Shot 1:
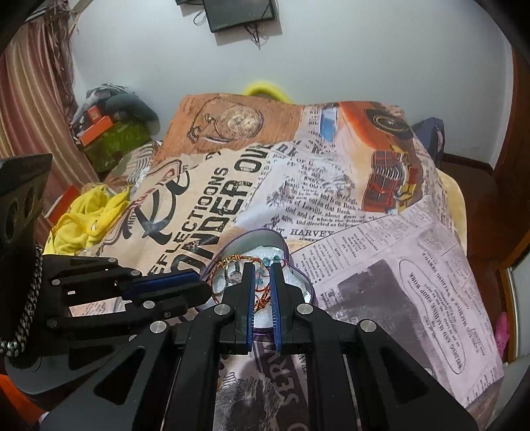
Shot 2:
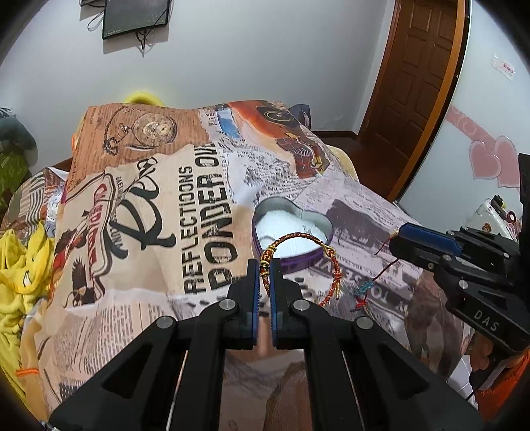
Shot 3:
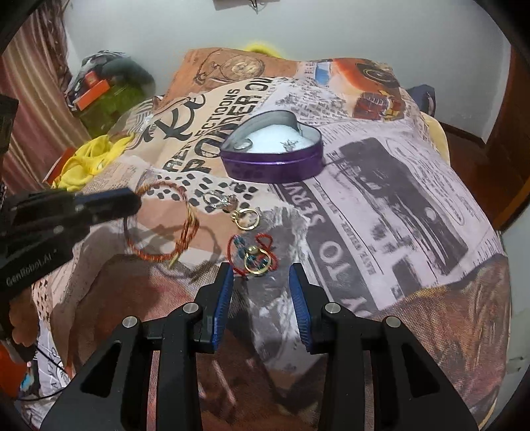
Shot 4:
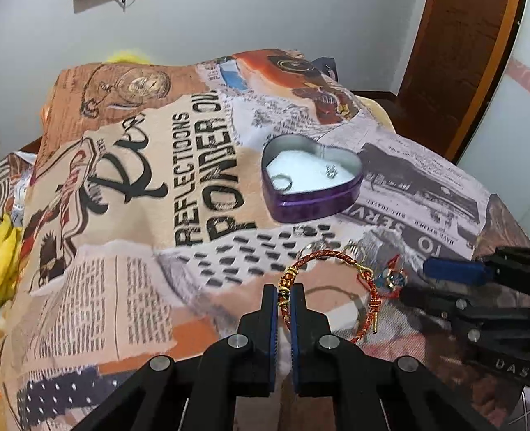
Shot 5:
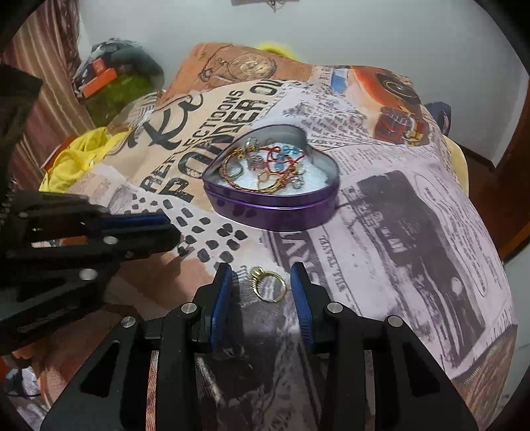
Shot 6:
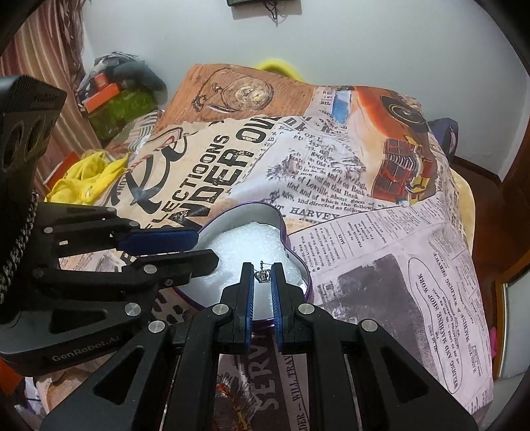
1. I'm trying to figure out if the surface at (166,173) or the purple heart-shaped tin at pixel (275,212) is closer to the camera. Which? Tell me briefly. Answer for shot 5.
Looks like the purple heart-shaped tin at pixel (275,212).
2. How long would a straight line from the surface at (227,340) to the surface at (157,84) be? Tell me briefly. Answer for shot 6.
Somewhere around 178.0 centimetres.
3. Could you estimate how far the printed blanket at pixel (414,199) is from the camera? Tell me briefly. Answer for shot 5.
Depth: 14.0 centimetres.
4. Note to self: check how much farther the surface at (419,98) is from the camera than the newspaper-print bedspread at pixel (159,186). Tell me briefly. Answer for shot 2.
Just about 89.4 centimetres.
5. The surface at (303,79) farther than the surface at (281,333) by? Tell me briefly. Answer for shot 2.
129.0 centimetres.
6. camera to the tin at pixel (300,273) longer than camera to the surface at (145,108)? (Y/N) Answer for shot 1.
N
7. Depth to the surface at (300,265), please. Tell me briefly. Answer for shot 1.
Around 19.3 centimetres.
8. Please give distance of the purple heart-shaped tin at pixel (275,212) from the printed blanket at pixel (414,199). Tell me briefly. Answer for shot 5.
Estimated: 12.6 centimetres.
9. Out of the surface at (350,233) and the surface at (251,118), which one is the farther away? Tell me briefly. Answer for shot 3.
That's the surface at (251,118).
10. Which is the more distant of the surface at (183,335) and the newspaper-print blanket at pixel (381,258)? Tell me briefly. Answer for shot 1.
The newspaper-print blanket at pixel (381,258) is the farther one.
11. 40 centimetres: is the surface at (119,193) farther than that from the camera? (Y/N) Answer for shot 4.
N
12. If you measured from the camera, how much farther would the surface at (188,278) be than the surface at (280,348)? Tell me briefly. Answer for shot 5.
Estimated 3.6 centimetres.
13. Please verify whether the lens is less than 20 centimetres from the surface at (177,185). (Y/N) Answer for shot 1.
N
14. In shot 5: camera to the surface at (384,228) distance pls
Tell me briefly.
13.0 centimetres, roughly.
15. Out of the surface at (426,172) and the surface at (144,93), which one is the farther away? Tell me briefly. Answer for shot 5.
The surface at (144,93), it's more distant.
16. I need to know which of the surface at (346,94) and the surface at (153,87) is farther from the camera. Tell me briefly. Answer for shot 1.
The surface at (153,87) is farther.
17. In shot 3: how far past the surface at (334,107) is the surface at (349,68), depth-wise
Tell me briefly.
Looks like 18.9 centimetres.
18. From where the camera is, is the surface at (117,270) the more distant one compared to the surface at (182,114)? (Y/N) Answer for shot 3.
N
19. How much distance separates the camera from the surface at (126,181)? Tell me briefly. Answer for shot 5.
About 18.8 centimetres.
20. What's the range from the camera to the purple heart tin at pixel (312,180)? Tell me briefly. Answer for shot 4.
It's roughly 23.4 centimetres from the lens.
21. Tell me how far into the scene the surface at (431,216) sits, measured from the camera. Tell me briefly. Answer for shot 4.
Roughly 21.5 centimetres from the viewpoint.
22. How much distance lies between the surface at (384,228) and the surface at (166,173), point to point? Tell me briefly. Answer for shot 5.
roughly 20.5 centimetres
